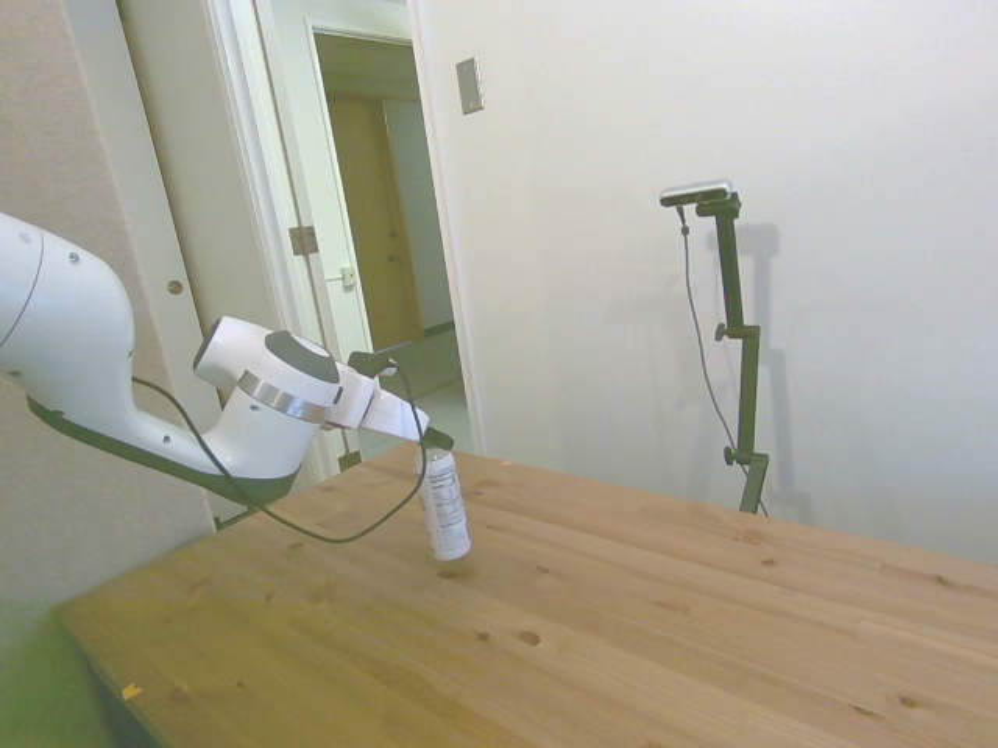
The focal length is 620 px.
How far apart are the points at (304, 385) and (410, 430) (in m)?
0.161
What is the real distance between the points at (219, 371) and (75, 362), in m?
0.199
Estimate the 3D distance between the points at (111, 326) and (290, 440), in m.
0.207
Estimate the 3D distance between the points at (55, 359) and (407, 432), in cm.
37.0
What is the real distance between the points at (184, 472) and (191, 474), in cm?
0.7
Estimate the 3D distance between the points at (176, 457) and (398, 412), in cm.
24.5
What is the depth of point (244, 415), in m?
0.618
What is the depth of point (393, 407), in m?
0.733
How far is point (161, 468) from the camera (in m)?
0.562
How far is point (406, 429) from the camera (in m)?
0.742
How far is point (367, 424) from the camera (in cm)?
72.4
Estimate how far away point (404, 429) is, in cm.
74.0
